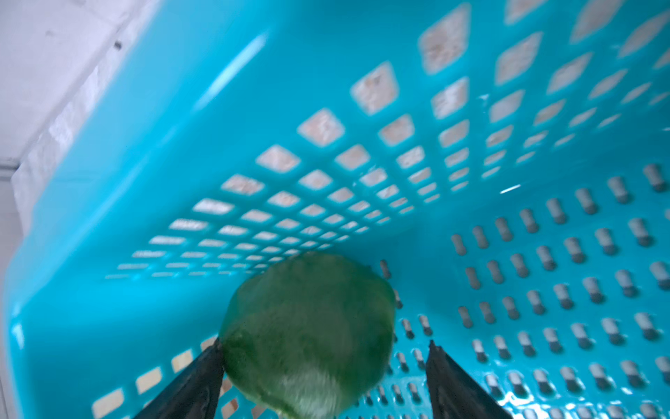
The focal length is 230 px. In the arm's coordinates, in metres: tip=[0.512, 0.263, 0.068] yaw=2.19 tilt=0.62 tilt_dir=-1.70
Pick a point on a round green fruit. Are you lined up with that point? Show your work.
Round green fruit: at (307, 333)
Going straight down, the gripper lands at: (328, 351)
Offset right in the image ≈ -0.004 m
Offset up in the image ≈ 0.009 m
Image right, in the arm's axes = (cos(yaw), sin(yaw)) = (cos(2.19), sin(2.19)) = (-0.580, 0.814)
Image up, in the arm's axes = (-sin(yaw), cos(yaw)) = (-0.814, -0.580)
Move = offset right × image right + offset up × image up = -0.004 × (-0.580, 0.814) + 0.009 × (-0.814, -0.580) = (-0.005, -0.008) m
Goal = tip + move = (0.512, 0.263) + (-0.005, -0.008) = (0.507, 0.255) m
Length of the move = √((-0.005)² + (-0.008)²) = 0.009 m
Lined up (within 0.02 m)? 0.009 < 0.02, so yes
